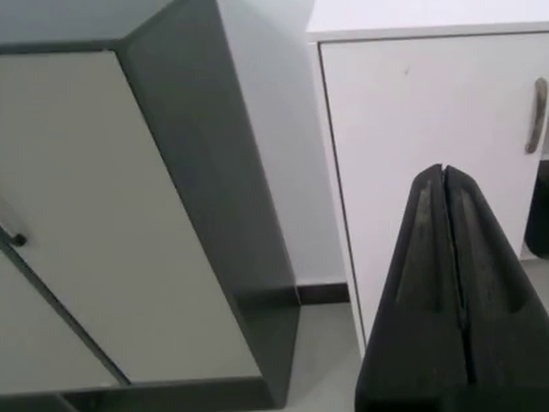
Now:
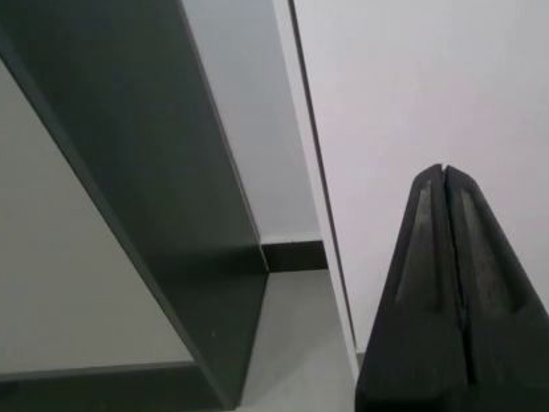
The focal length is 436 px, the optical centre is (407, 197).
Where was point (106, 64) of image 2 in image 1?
[225, 204]
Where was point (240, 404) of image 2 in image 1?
[286, 405]
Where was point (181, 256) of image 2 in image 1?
[256, 308]
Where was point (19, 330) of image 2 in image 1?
[157, 355]
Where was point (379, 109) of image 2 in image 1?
[386, 242]
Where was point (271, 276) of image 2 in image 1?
[302, 307]
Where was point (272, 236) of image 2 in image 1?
[305, 278]
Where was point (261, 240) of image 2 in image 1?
[296, 281]
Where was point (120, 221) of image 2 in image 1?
[231, 296]
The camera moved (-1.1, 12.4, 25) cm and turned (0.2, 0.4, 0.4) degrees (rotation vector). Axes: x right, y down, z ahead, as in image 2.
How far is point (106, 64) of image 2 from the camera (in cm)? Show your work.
Match in image 1: (225, 204)
Lens distortion: small
Corrected for the turn = (225, 204) rotated by (-0.2, -0.4, -0.4) degrees = (221, 207)
Disparity in y = 207 - 64 = 143 px
Pixels from centre = 207 - 197 = 10 px
Depth = (focal length * move down - pixels from centre * move ahead) / disparity = (436 * 12.4 - 10 * 25) / 143 = (5406.4 - 250) / 143 = 5156.4 / 143 = 36.1 cm
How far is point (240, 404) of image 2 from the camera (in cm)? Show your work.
Match in image 1: (286, 405)
Lens distortion: small
Corrected for the turn = (286, 405) rotated by (-0.2, -0.4, -0.4) degrees = (284, 408)
Disparity in x = 284 - 240 = 44 px
Pixels from centre = 284 - 407 = -123 px
Depth = (focal length * move right - pixels from centre * move ahead) / disparity = (436 * (-1.1) - (-123) * 25) / 44 = (-479.6 - (-3075)) / 44 = 2595.4 / 44 = 59.0 cm
